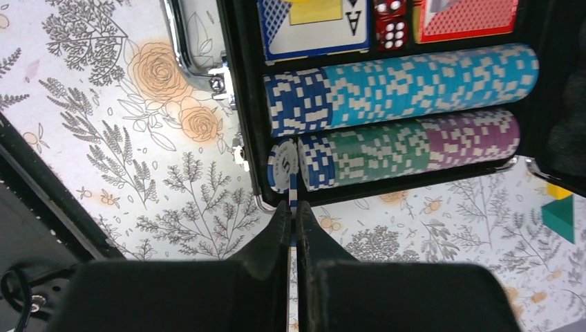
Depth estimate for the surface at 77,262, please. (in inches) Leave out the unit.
10.0

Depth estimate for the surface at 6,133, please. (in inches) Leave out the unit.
8.0

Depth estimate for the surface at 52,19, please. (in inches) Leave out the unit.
7.0

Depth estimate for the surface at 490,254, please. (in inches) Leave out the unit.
12.9

